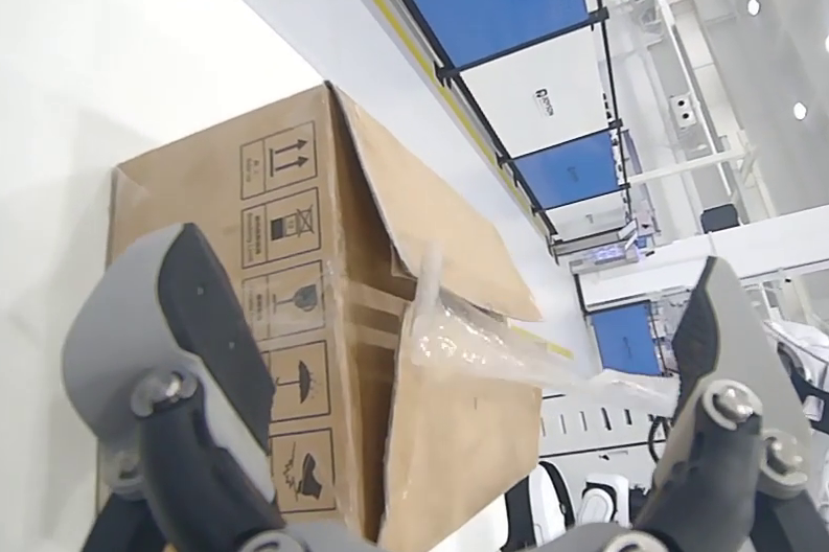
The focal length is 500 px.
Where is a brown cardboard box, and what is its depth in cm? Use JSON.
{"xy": [312, 205], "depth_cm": 24.6}
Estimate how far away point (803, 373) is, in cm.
40.7
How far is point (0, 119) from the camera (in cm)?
25.4
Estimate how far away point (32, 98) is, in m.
0.273
